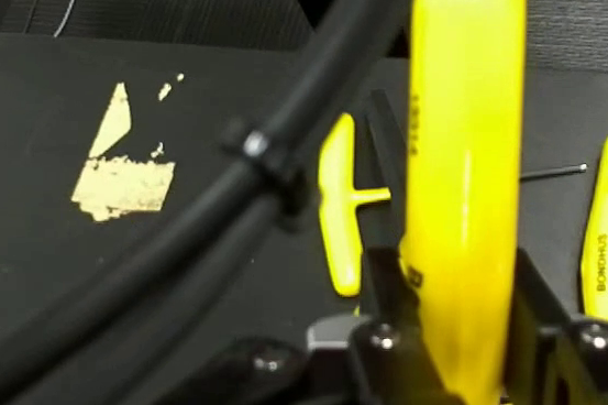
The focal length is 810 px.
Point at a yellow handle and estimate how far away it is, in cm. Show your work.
Location: (467, 14)
Endpoints: (406, 202), (517, 208)
Span in the image = sqrt((517 - 406)**2 + (208 - 202)**2) = 111 px
Actual span ~ 2.0 cm
Depth = focal length * actual span / span in the image = 810 * 2.0 / 111 = 14.6 cm
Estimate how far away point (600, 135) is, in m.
0.313
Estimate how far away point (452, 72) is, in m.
0.139
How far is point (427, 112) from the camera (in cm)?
14.2
